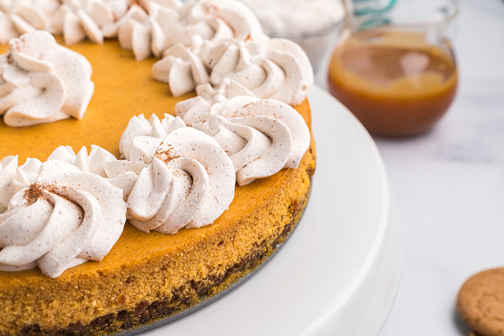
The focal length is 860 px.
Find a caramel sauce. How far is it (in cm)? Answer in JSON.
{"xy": [393, 81], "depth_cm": 51.8}
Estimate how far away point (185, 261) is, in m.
0.34
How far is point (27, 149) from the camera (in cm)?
39.0
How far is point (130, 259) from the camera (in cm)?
33.0
